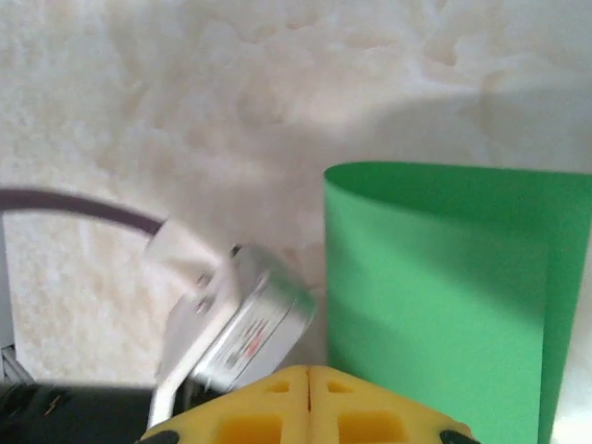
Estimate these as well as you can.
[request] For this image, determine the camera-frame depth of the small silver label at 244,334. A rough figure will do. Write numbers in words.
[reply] five inches
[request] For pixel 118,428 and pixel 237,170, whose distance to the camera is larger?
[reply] pixel 237,170
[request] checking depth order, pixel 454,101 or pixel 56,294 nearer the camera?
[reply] pixel 454,101
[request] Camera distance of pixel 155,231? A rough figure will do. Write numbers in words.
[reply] six inches
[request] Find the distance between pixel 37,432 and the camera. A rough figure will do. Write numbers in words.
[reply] six inches
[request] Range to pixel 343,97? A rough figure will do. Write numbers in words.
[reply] seven inches
